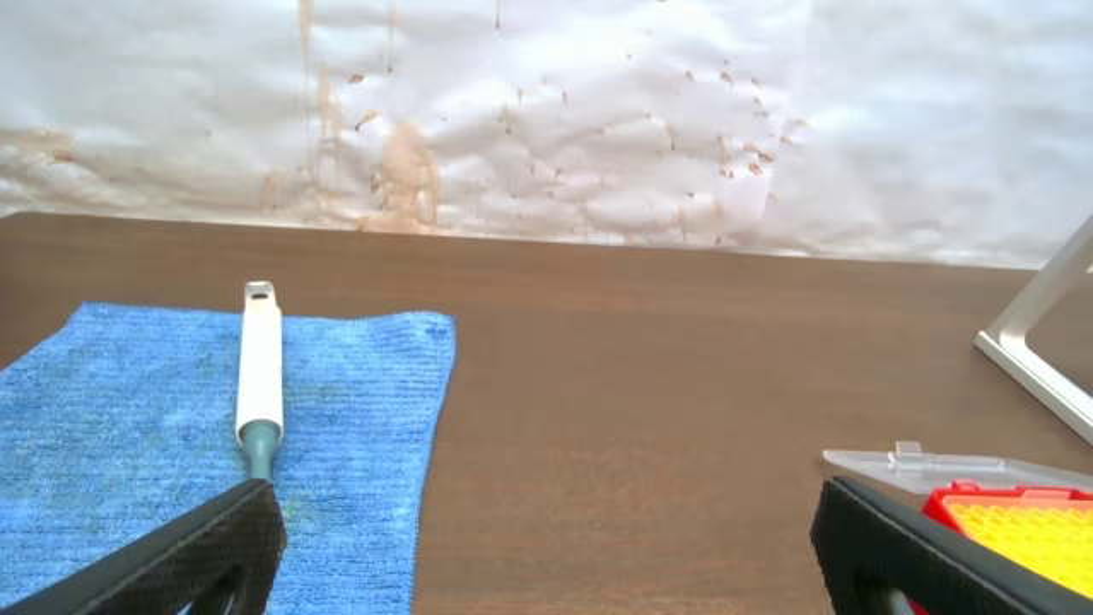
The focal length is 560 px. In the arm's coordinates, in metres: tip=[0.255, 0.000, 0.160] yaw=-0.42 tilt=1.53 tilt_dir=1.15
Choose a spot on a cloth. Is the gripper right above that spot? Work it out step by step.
Cloth: pixel (103, 446)
Going straight down, the gripper lands: below the picture
Offset right in the picture ≈ -0.248 m
Offset up in the picture ≈ 0.152 m
Picture right, in the arm's axes = (cos(yaw), sin(yaw)) = (cos(-0.42), sin(-0.42)) = (0.913, -0.408)
Picture up, in the arm's axes = (-sin(yaw), cos(yaw)) = (0.408, 0.913)
Move = offset right × picture right + offset up × picture up = -0.248 × (0.913, -0.408) + 0.152 × (0.408, 0.913) = (-0.164, 0.240) m
New position = tip + move = (0.255, 0.000) + (-0.164, 0.240) = (0.091, 0.240) m
Distance to move = √((-0.164)² + 0.240²) = 0.291 m
Lined up (within 0.02 m)? 0.291 ≥ 0.02, so no
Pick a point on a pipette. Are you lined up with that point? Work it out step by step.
Pipette: pixel (258, 380)
Going straight down, the gripper lands: below the picture
Offset right in the picture ≈ -0.169 m
Offset up in the picture ≈ 0.189 m
Picture right, in the arm's axes = (cos(yaw), sin(yaw)) = (cos(-0.42), sin(-0.42)) = (0.913, -0.408)
Picture up, in the arm's axes = (-sin(yaw), cos(yaw)) = (0.408, 0.913)
Move = offset right × picture right + offset up × picture up = -0.169 × (0.913, -0.408) + 0.189 × (0.408, 0.913) = (-0.077, 0.242) m
New position = tip + move = (0.255, 0.000) + (-0.077, 0.242) = (0.178, 0.242) m
Distance to move = √((-0.077)² + 0.242²) = 0.254 m
Lined up (within 0.02 m)? 0.254 ≥ 0.02, so no
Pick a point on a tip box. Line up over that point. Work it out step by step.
Tip box: pixel (1023, 520)
Going straight down, the gripper lands: below the picture
Offset right in the picture ≈ 0.227 m
Offset up in the picture ≈ 0.121 m
Picture right, in the arm's axes = (cos(yaw), sin(yaw)) = (cos(-0.42), sin(-0.42)) = (0.913, -0.408)
Picture up, in the arm's axes = (-sin(yaw), cos(yaw)) = (0.408, 0.913)
Move = offset right × picture right + offset up × picture up = 0.227 × (0.913, -0.408) + 0.121 × (0.408, 0.913) = (0.257, 0.018) m
New position = tip + move = (0.255, 0.000) + (0.257, 0.018) = (0.512, 0.018) m
Distance to move = √(0.257² + 0.018²) = 0.258 m
Lined up before the move (within 0.02 m)? 0.258 ≥ 0.02, so no
